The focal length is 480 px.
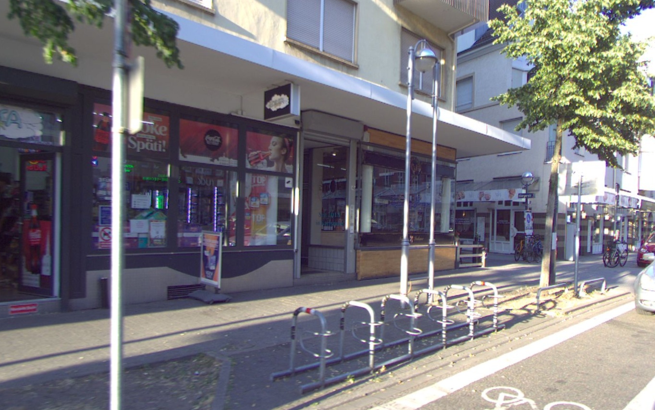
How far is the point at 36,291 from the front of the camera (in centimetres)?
717

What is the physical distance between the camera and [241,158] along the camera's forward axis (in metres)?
9.16

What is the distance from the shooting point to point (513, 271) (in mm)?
14777

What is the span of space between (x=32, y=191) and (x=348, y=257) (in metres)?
6.52

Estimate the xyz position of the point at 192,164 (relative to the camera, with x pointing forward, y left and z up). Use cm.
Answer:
(846, 238, 68)

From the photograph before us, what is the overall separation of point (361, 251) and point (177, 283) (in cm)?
475

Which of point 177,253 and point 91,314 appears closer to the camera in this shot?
point 91,314

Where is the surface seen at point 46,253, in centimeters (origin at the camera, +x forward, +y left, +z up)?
(711, 419, -70)

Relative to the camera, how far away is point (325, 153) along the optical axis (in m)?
15.4

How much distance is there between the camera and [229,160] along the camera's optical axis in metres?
8.99

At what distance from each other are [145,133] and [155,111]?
384mm

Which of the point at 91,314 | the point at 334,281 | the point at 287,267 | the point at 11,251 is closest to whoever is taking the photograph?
the point at 91,314

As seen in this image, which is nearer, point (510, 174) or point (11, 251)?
point (11, 251)

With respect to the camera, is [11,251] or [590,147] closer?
[11,251]

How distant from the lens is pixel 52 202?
277 inches

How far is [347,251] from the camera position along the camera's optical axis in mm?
11289

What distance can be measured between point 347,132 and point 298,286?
3.51m

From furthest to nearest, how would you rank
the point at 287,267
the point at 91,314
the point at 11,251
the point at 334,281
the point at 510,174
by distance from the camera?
the point at 510,174
the point at 334,281
the point at 287,267
the point at 11,251
the point at 91,314

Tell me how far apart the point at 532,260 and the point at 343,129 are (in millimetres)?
11707

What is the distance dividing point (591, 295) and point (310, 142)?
23.8 ft

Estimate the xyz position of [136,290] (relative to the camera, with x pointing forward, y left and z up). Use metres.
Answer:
(7.72, 3.11, -1.35)

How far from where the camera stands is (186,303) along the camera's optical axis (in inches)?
306

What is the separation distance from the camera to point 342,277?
11094 mm
